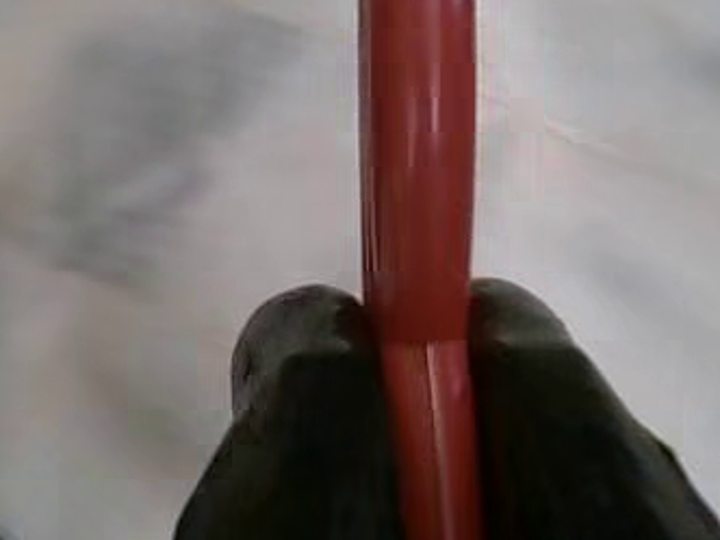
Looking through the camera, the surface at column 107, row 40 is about 0.71 metres away.
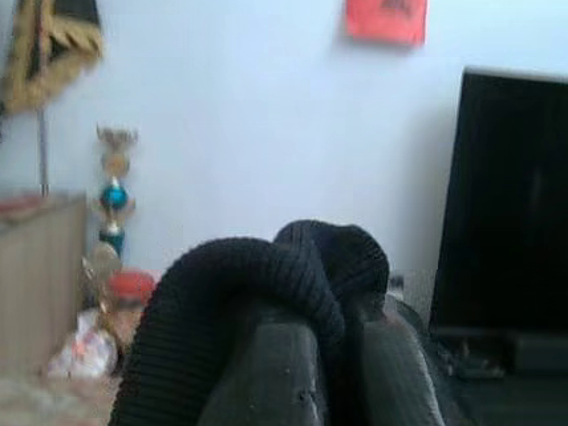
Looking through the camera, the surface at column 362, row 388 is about 0.07 metres away.
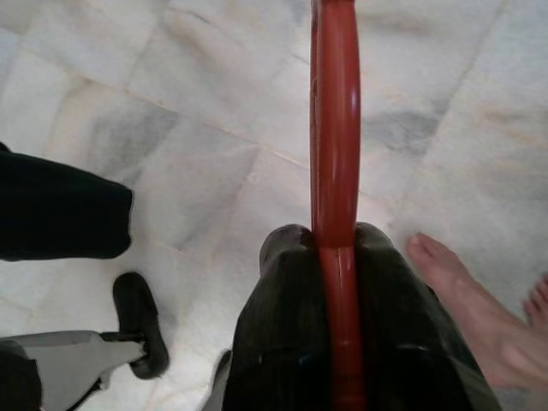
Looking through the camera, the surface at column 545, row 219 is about 0.62 metres away.
